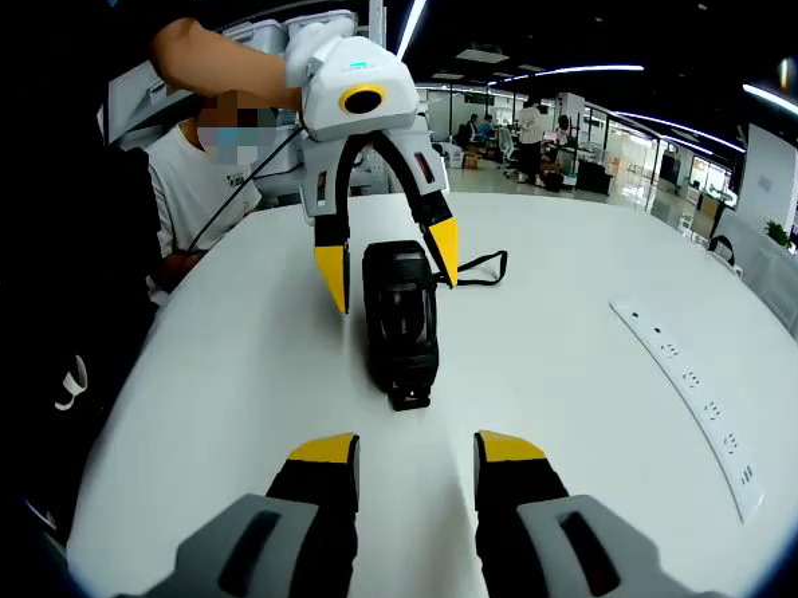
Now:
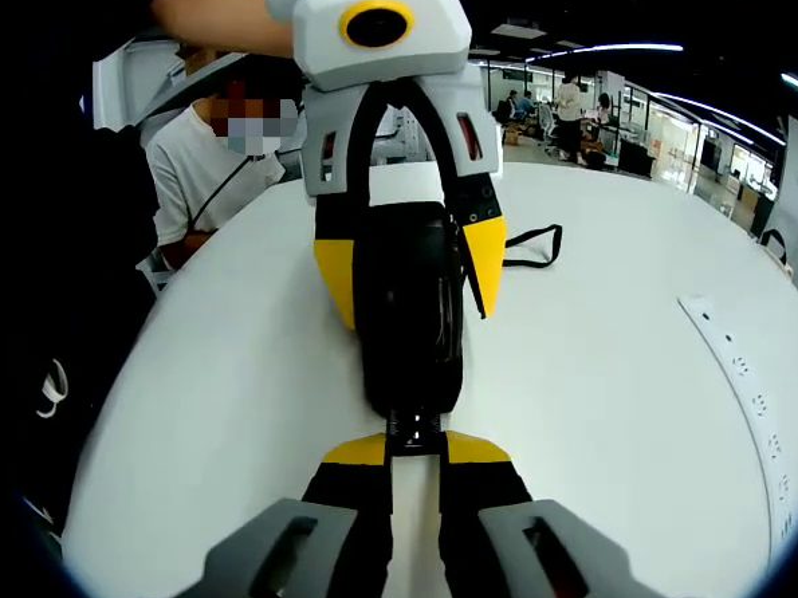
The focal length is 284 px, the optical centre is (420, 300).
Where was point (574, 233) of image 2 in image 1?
[522, 256]
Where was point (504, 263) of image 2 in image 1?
[459, 281]
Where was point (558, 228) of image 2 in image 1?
[504, 253]
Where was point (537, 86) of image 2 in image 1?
[498, 109]
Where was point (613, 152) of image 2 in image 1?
[571, 172]
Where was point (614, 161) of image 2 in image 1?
[572, 181]
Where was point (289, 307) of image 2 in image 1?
[291, 320]
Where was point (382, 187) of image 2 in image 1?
[356, 218]
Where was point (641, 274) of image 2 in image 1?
[577, 285]
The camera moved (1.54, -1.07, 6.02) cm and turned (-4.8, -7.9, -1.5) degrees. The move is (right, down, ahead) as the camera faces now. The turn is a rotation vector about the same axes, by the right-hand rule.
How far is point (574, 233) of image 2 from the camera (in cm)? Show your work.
Match in image 1: (522, 256)
Lens distortion: too large to triangulate
Estimated depth ≈ 27.2 cm
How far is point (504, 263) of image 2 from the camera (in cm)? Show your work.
Match in image 1: (459, 281)
Lens distortion: small
With the camera's turn undone = (459, 281) rotated by (4.8, 7.9, 1.5) degrees = (501, 258)
Parallax in y = 258 - 263 = -5 px, too small to triangulate
Estimated depth ≈ 22.8 cm
